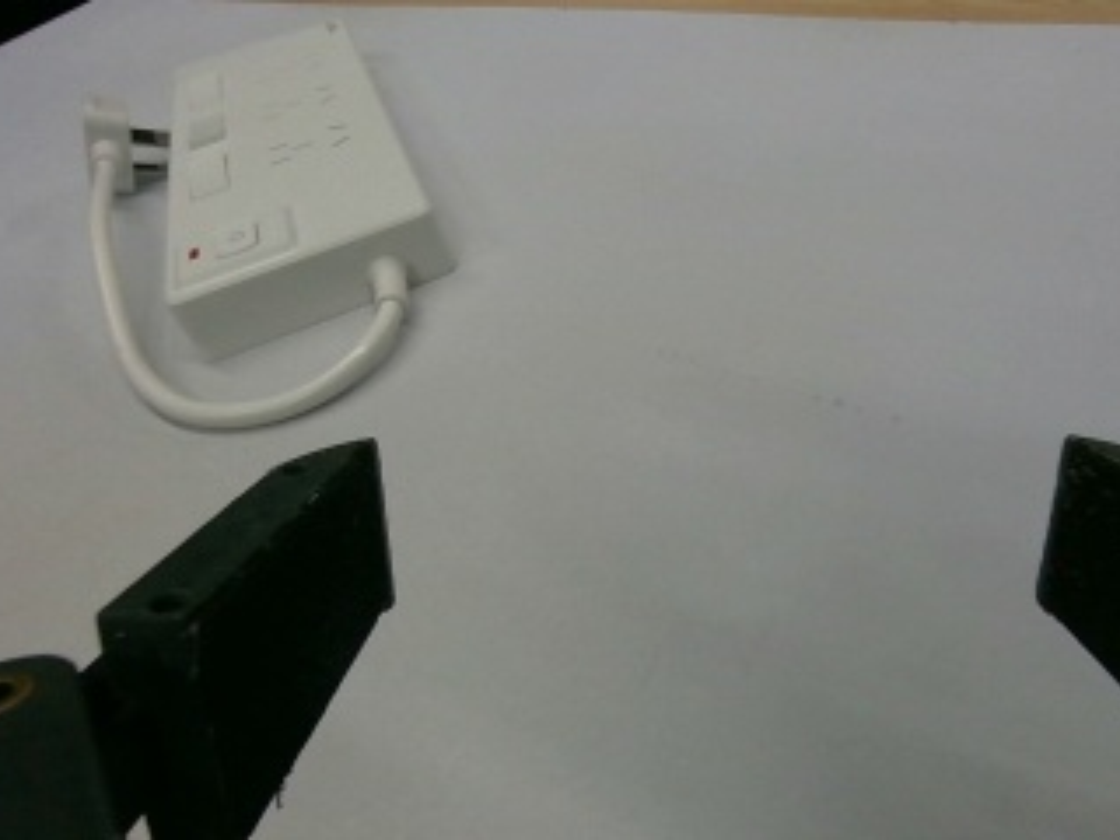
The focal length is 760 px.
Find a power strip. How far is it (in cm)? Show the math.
Location: (299, 201)
Opposite edges: (168, 225), (398, 140)
Span in the image = √((398 - 168)² + (225 - 140)²) = 245 px
Physical span ≈ 8.4 cm
Distance from the camera = focal length × physical span / span in the image = 760 × 8.4 / 245 = 26.1 cm
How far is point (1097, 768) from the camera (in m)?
0.13
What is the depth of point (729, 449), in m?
0.19
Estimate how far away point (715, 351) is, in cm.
21.5
